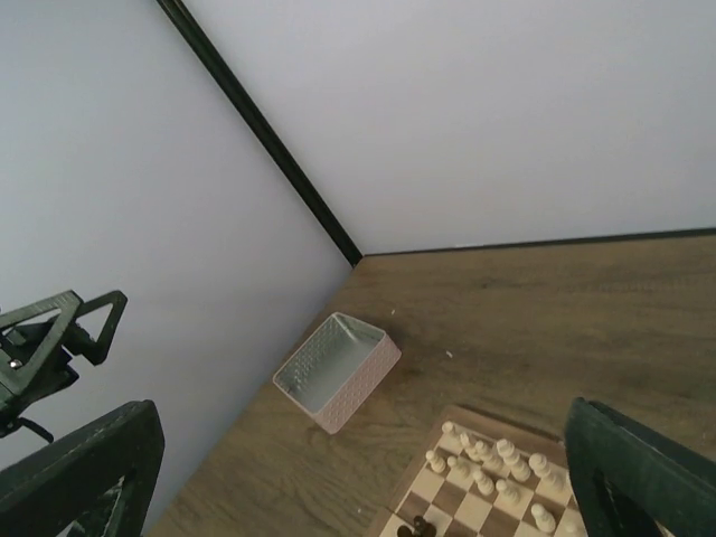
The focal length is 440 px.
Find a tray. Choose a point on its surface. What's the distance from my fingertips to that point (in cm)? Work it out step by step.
Where the fingertips would meet: at (363, 426), depth ~ 9.5 cm
Tray: at (360, 394), depth ~ 67.1 cm
Forward = object depth - fingertip depth = 67.1 - 9.5 = 57.6 cm
Right of the fingertips ~ 0.6 cm
Down from the fingertips ~ 15.9 cm
Distance = sqrt(forward**2 + right**2 + down**2) = sqrt(57.6**2 + 0.6**2 + 15.9**2) = 59.8 cm
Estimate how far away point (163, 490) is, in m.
0.805
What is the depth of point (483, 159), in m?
0.709
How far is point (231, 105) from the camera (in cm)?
91.8
